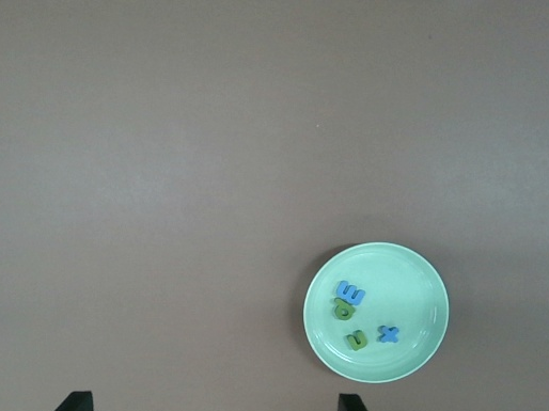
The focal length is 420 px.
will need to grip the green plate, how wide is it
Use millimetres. 199 mm.
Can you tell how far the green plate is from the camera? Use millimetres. 575 mm.
